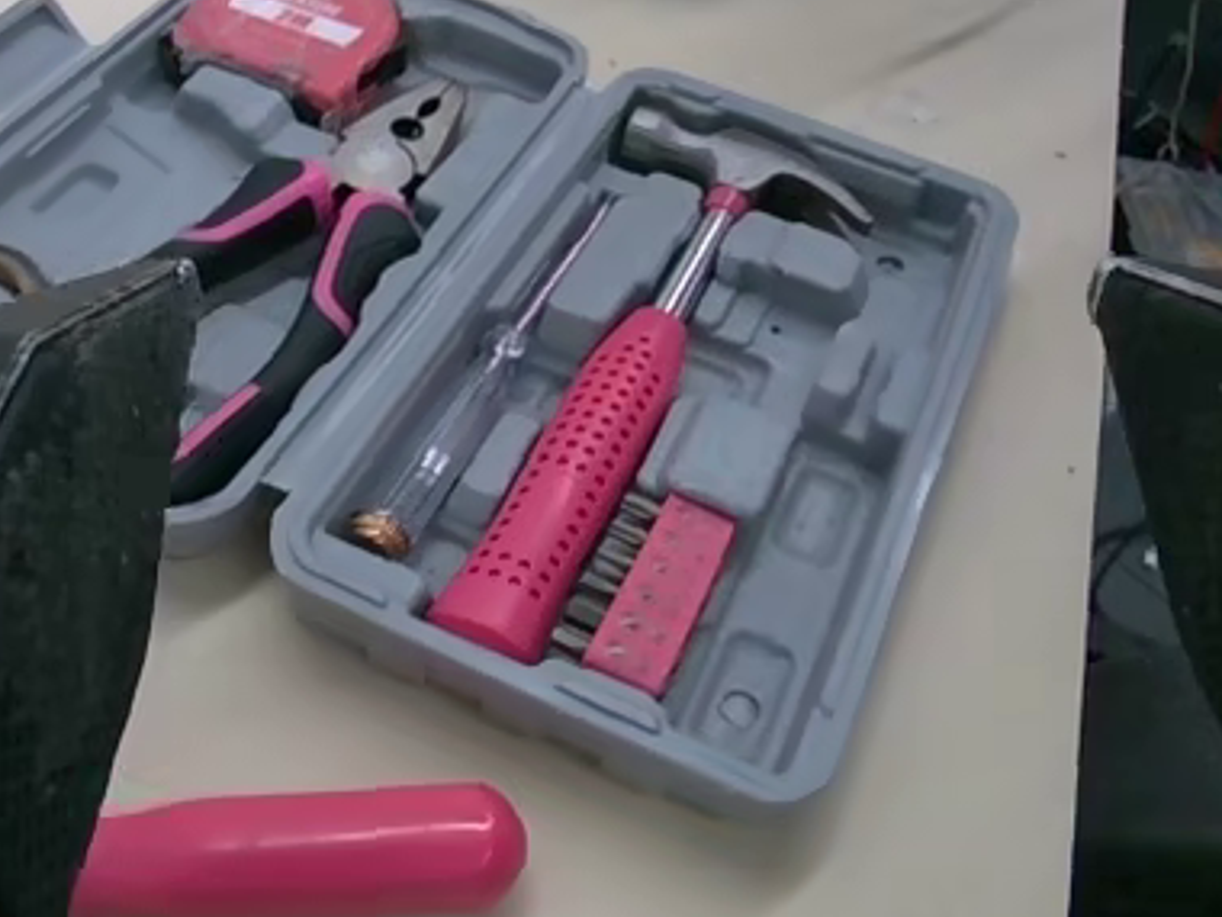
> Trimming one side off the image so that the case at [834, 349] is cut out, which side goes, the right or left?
Right
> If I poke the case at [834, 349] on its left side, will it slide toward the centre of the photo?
No
